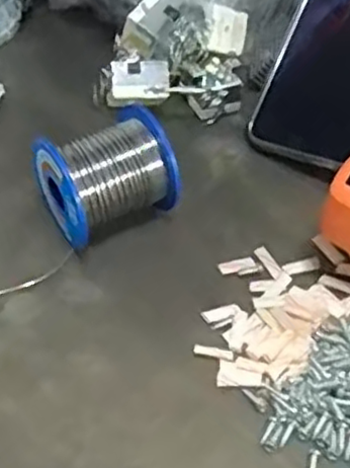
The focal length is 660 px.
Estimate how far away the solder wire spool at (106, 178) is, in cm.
37.4
